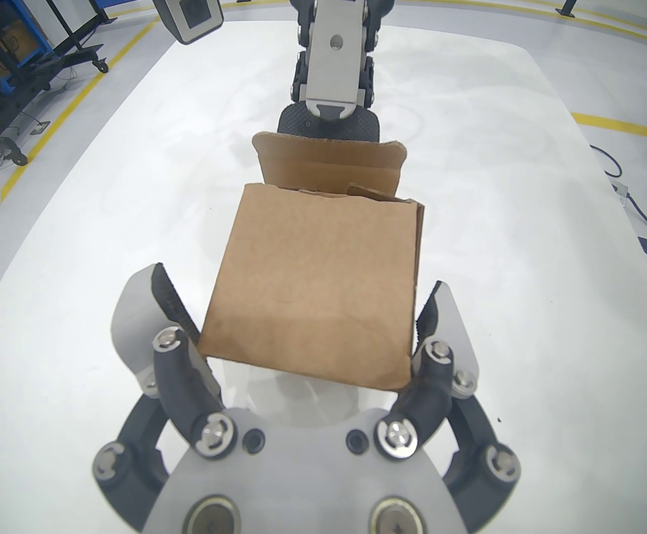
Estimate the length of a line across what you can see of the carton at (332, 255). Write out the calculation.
Physical size ≈ 8.3 cm
Edges: (230, 235), (416, 272)
Size in the image = √((416 − 230)² + (272 − 235)²) = 190 px
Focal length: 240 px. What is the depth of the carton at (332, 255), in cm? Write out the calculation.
Distance = focal length × physical size / size in the image = 240 × 8.3 / 190 = 10.5 cm
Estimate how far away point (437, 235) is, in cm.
20.5
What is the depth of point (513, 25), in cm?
163.0
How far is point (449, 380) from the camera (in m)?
0.07
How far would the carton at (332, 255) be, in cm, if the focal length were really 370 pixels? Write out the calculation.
Distance = focal length × physical size / size in the image = 370 × 8.3 / 190 = 16.2 cm
